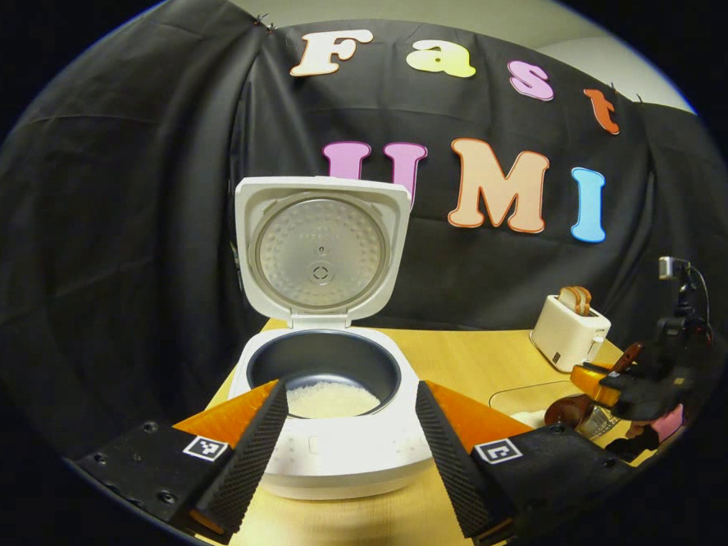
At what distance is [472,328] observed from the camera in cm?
80.5

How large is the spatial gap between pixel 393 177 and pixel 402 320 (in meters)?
0.503

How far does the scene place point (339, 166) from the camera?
0.719 m

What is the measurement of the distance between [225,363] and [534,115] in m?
1.387

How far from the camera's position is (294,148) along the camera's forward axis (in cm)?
70.1

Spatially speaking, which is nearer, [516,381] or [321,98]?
[516,381]

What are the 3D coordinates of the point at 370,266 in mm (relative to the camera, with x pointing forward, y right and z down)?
(379, 10, -10)

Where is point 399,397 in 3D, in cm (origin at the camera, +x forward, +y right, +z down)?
(26.9, 4.2, 16.2)

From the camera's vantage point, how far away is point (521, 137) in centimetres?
59.1

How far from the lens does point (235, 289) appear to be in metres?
0.766

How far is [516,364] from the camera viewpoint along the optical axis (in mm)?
540

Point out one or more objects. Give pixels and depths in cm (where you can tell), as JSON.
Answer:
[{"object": "spoon", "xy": [561, 409]}, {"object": "white rice cooker", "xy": [332, 457], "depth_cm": 15.5}]

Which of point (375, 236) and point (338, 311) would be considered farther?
point (338, 311)

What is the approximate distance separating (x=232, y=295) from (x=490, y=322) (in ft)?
2.795

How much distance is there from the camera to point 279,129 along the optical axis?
2.203ft

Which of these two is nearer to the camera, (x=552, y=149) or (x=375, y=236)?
(x=375, y=236)

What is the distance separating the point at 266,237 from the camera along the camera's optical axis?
32.7 centimetres

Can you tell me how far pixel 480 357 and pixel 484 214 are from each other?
17.77 inches
